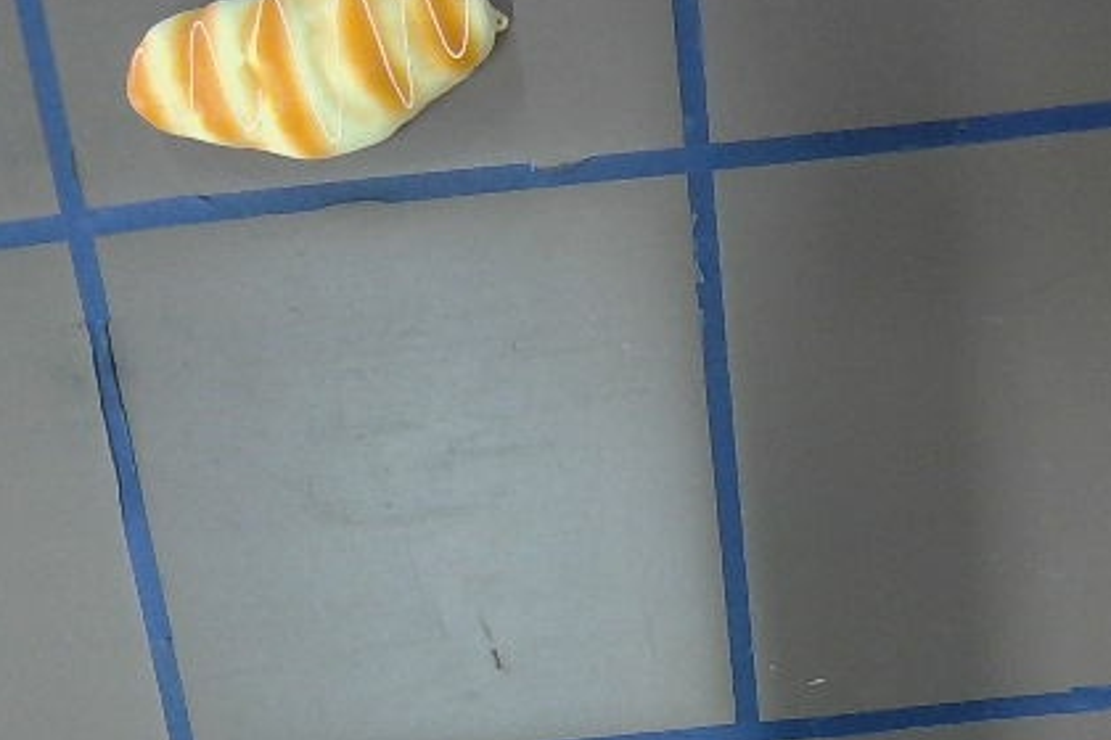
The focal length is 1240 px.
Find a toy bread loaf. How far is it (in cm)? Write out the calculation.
Position in the image: (308, 67)
Edges: (144, 116), (500, 14)
Span in pixels = √((500 − 144)² + (116 − 14)²) = 370 px
Physical span ≈ 13.3 cm
Distance = focal length × physical span / span in pixels = 1240 × 13.3 / 370 = 44.6 cm
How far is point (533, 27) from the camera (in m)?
0.457
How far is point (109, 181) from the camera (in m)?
0.469
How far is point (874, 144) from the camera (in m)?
0.469
